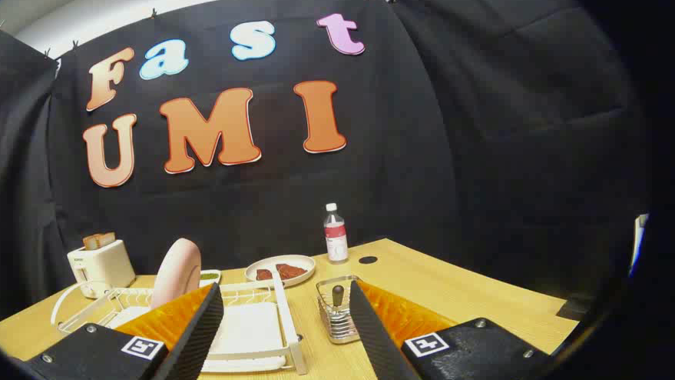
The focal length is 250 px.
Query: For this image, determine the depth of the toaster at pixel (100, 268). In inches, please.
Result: 15.6
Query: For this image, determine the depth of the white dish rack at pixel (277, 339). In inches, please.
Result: 13.2
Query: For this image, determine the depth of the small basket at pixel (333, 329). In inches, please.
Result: 12.6
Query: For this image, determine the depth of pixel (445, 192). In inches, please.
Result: 40.1
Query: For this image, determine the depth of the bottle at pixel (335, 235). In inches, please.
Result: 27.7
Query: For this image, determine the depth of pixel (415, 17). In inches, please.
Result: 36.7
